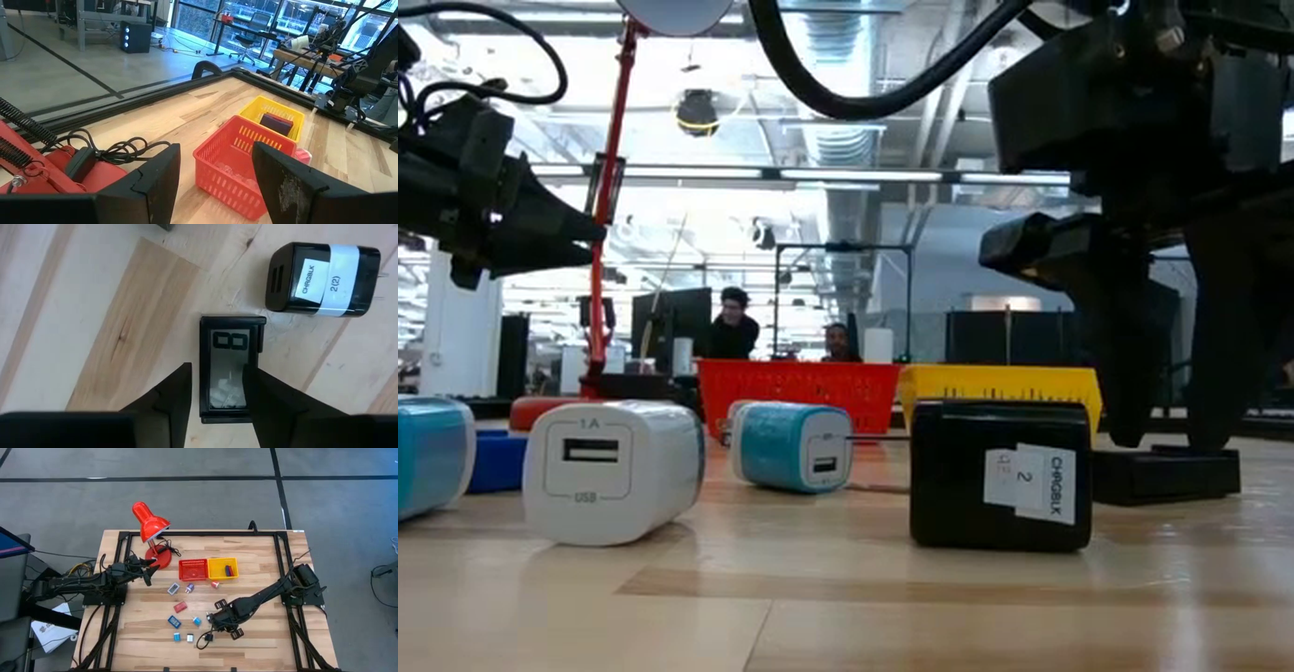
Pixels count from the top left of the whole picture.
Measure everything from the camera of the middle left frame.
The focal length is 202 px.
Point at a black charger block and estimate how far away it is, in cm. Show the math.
Pixel: (320, 279)
Endpoints: (320, 314), (325, 243)
Size in pixels = sqrt((325 - 320)^2 + (314 - 243)^2) = 71 px
Physical size ≈ 3.1 cm
Distance = focal length * physical size / size in pixels = 202 * 3.1 / 71 = 8.8 cm
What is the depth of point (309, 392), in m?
0.13
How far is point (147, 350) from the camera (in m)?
0.12
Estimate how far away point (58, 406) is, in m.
0.13
